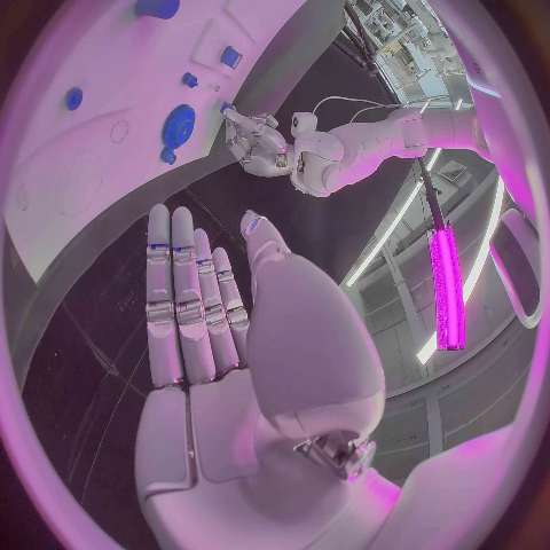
At what distance from the camera does the surface at column 401, row 225 appear? No need to be exact. Spell it out.
eight feet

How far back from the lens is the surface at column 405, row 289? No need to be exact. Spell it out.
six feet

Please determine whether the surface at column 172, row 157 is closer to the camera than the surface at column 384, row 325. Write 1 for yes and 0 for no.
1

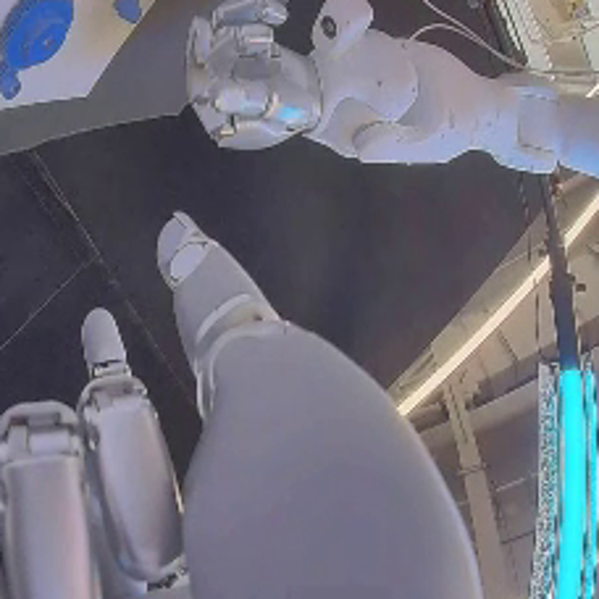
At what distance from the camera does the surface at column 19, row 303 appear? No need to be exact. Spell it out.
two feet

How far back from the lens is the surface at column 311, row 271? No need to be exact. Spell it out.
four feet

Please determine whether the surface at column 53, row 6 is closer to the camera than the surface at column 505, row 403. Write 1 for yes and 0 for no.
1

